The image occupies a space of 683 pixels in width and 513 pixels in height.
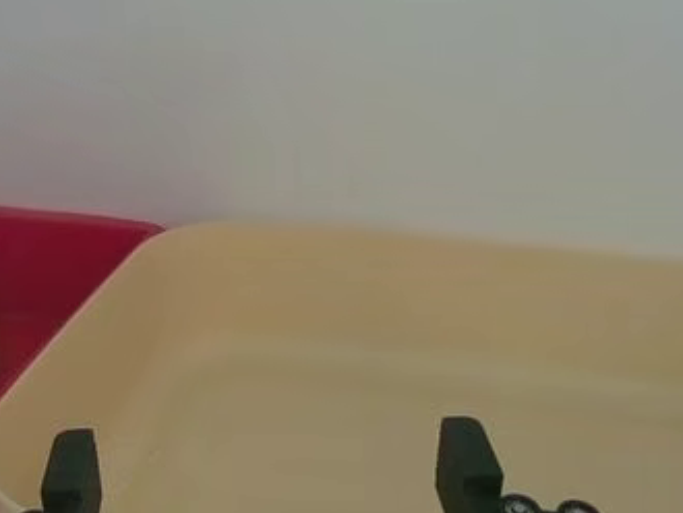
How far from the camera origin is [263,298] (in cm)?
46.5

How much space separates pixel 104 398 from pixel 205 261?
10.8 centimetres

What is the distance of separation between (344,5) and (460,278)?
155mm

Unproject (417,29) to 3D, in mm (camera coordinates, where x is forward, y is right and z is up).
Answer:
(413, 36, 112)

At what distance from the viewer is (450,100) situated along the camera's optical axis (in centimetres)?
42.5

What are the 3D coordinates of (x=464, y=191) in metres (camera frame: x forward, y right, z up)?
(0.444, 0.063, 0.034)

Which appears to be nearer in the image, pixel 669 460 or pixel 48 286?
pixel 669 460

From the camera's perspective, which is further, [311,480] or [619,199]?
[619,199]

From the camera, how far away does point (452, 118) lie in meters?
0.43

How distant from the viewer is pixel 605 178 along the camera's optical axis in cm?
43.2

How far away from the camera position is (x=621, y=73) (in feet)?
1.34

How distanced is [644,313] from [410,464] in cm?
14.9

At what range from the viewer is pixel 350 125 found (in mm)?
437

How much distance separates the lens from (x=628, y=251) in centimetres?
44.5

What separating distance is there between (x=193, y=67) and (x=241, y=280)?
0.12m

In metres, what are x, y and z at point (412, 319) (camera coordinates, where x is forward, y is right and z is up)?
(0.460, 0.038, -0.035)

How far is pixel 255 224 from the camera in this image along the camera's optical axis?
1.488 feet

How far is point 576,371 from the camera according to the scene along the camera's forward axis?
1.499ft

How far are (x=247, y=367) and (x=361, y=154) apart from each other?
0.442 feet

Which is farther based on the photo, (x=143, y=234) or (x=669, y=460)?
(x=143, y=234)

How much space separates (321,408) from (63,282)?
0.585 ft
